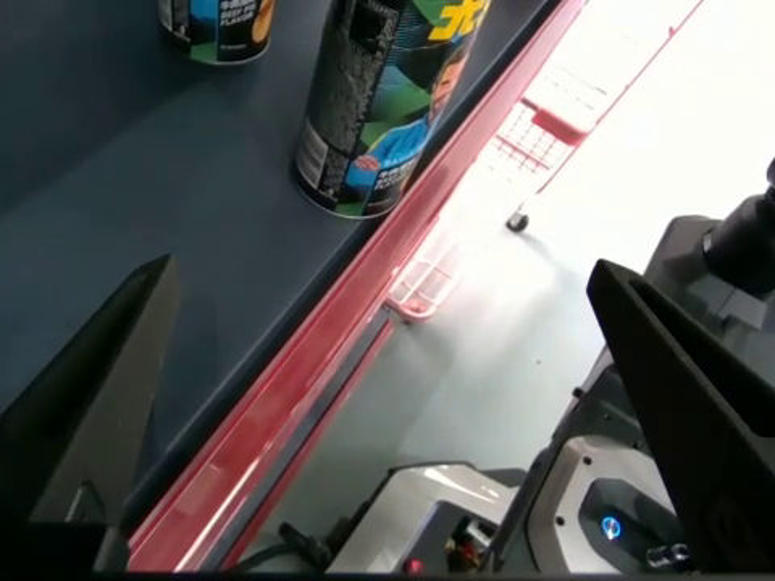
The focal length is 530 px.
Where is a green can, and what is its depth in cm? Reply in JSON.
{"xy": [397, 42], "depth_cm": 21.3}
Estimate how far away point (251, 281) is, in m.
0.27
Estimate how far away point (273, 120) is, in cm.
31.5
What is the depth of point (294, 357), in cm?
26.0
